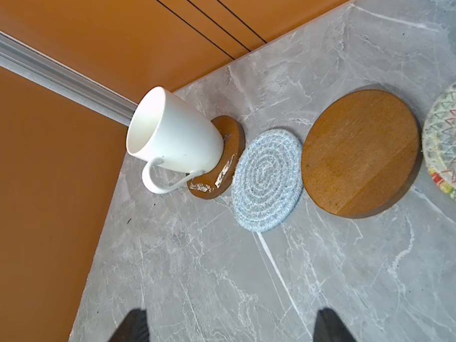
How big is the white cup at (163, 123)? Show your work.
Real size: about 11.3 cm
Edge pixels: (147, 93), (192, 177)
Size in pixels = sqrt((192 - 147)^2 + (177 - 93)^2) = 95 px
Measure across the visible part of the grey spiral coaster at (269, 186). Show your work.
Real size: about 10.6 cm
Edge pixels: (266, 131), (268, 230)
Size in pixels = sqrt((268 - 266)^2 + (230 - 131)^2) = 99 px
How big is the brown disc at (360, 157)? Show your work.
Real size: about 10.8 cm
Edge pixels: (360, 90), (360, 217)
Size in pixels = 217 - 90 = 127 px
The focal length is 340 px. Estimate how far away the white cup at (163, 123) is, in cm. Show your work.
Distance from the camera = focal length * real size / size in pixels = 340 * 11.3 / 95 = 40.4 cm
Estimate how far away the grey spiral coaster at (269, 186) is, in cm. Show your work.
Distance from the camera = focal length * real size / size in pixels = 340 * 10.6 / 99 = 36.4 cm
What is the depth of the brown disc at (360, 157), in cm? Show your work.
Distance from the camera = focal length * real size / size in pixels = 340 * 10.8 / 127 = 28.9 cm
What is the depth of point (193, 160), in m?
0.397
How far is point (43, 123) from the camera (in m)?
0.672
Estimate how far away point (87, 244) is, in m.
0.668
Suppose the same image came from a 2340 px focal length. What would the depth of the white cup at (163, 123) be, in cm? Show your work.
Distance from the camera = focal length * real size / size in pixels = 2340 * 11.3 / 95 = 278.3 cm
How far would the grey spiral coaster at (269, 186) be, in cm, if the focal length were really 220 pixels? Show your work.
Distance from the camera = focal length * real size / size in pixels = 220 * 10.6 / 99 = 23.6 cm
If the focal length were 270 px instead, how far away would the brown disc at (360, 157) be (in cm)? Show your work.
Distance from the camera = focal length * real size / size in pixels = 270 * 10.8 / 127 = 23.0 cm
